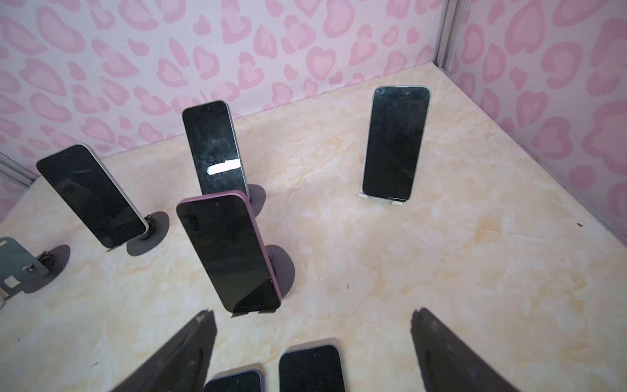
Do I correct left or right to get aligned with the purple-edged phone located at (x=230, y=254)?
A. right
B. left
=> B.
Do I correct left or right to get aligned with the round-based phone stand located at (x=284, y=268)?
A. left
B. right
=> A.
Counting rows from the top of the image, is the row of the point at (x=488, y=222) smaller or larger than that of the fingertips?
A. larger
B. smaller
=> B.
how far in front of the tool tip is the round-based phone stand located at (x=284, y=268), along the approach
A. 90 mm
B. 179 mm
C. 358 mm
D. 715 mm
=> B.
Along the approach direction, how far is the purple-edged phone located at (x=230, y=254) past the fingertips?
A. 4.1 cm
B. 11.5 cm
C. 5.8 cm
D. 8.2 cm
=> B.
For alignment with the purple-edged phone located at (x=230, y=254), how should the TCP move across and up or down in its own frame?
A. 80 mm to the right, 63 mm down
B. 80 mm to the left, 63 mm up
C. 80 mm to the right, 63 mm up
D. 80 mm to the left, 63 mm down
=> D.
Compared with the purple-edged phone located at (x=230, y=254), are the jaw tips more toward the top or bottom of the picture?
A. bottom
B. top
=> A.
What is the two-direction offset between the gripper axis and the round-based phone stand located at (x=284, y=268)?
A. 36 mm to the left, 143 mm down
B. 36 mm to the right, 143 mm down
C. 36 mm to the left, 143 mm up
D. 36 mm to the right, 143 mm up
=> A.
